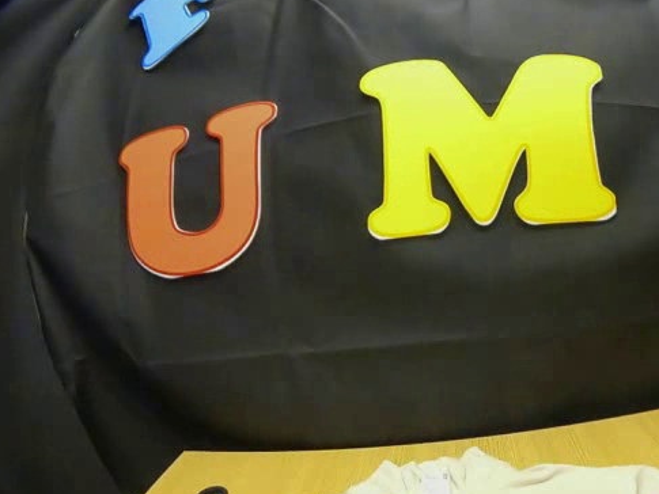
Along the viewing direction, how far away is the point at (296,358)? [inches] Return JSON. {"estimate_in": 25.2}
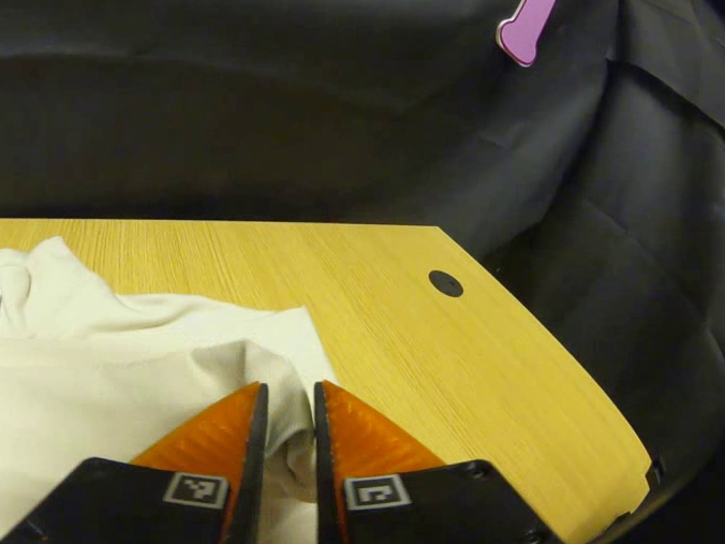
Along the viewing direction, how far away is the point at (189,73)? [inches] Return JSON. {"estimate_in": 8.4}
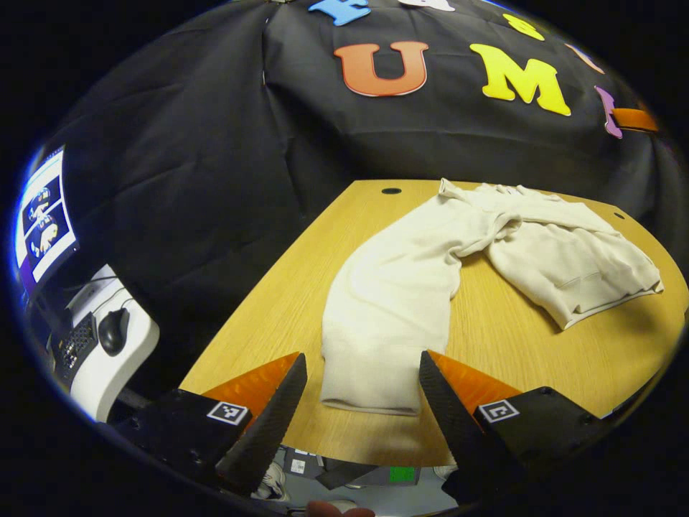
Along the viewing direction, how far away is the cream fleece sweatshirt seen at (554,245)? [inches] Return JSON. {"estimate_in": 8.3}
